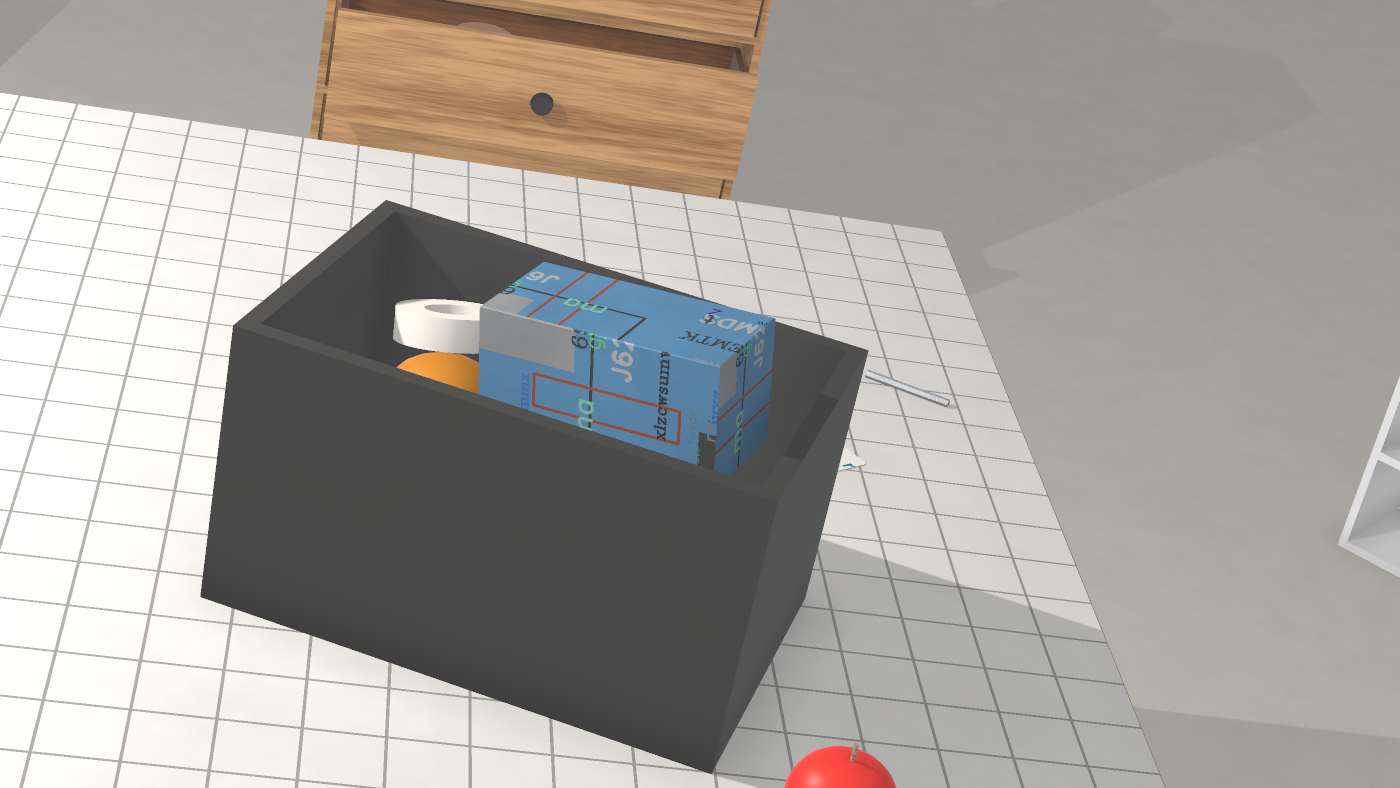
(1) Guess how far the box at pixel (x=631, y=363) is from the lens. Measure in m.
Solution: 1.28 meters
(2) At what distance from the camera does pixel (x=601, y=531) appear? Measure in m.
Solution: 1.27 meters
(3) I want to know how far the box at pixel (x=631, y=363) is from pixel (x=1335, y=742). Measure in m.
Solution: 1.66 meters
